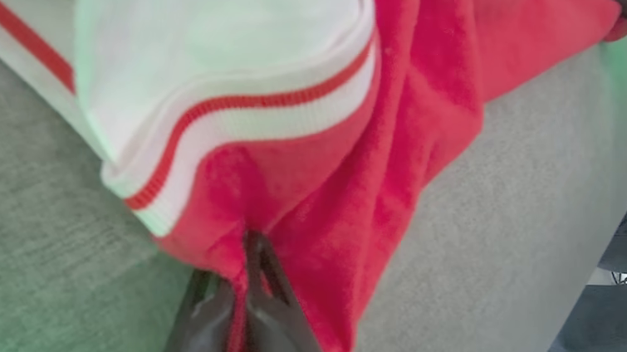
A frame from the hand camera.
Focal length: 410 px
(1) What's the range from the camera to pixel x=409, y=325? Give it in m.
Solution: Estimated at 0.17 m.
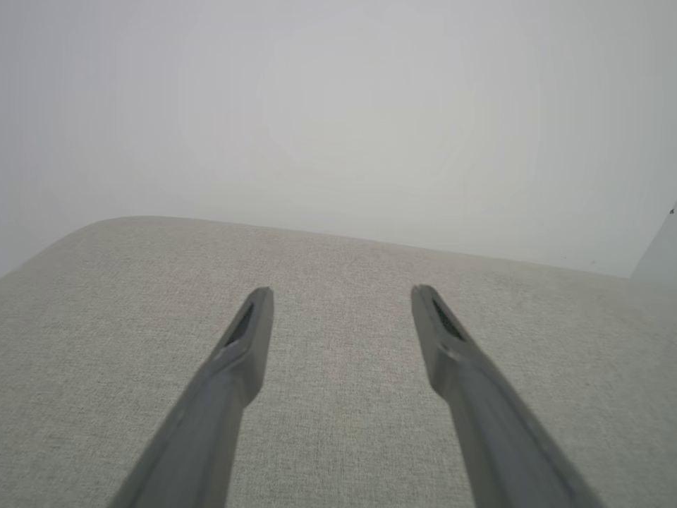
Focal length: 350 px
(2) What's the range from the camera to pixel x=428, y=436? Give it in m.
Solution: Estimated at 0.24 m.
